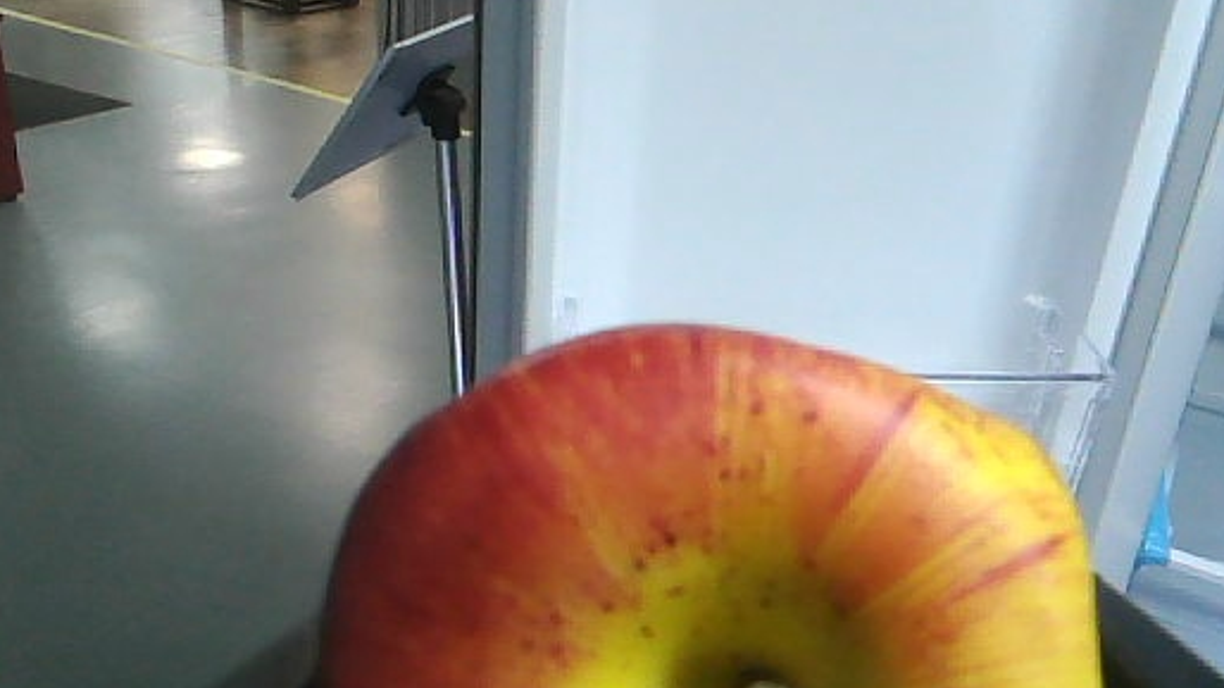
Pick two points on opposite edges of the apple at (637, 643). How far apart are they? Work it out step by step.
True span ~ 6.0 cm
Edges: (317, 643), (1098, 643)
Apparent span = 1098 - 317 = 781 px
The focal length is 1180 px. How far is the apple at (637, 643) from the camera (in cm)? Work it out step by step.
Depth = focal length * true span / apparent span = 1180 * 6.0 / 781 = 9.1 cm
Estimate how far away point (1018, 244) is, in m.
0.628
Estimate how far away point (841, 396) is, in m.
0.092
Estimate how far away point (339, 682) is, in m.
0.090
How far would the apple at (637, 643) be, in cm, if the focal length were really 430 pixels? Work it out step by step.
Depth = focal length * true span / apparent span = 430 * 6.0 / 781 = 3.3 cm
